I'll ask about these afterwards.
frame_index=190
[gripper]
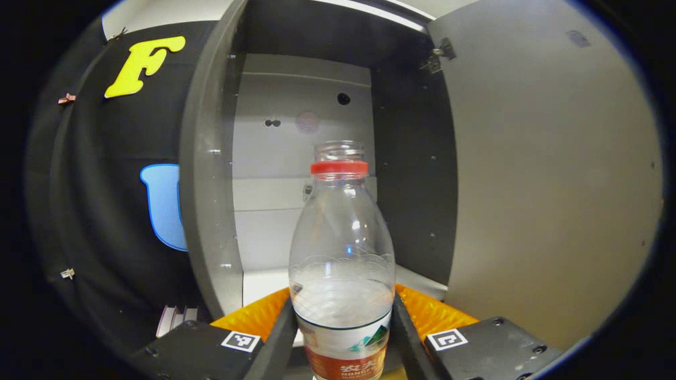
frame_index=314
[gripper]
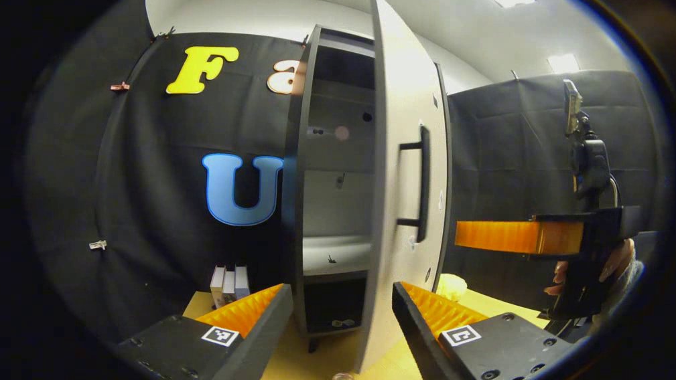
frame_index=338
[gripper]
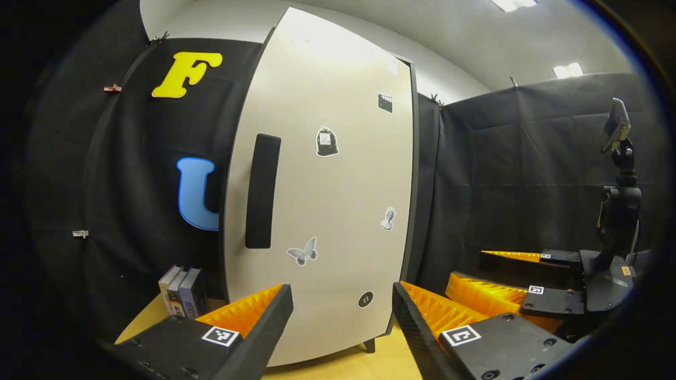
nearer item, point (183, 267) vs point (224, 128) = point (183, 267)
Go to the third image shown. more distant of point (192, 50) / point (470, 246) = point (470, 246)
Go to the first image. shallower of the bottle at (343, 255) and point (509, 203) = bottle at (343, 255)
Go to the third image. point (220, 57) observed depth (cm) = 72.8
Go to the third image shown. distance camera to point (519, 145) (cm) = 83.3
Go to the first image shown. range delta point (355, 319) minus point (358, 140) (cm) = -46.3
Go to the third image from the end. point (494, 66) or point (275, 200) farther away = point (275, 200)
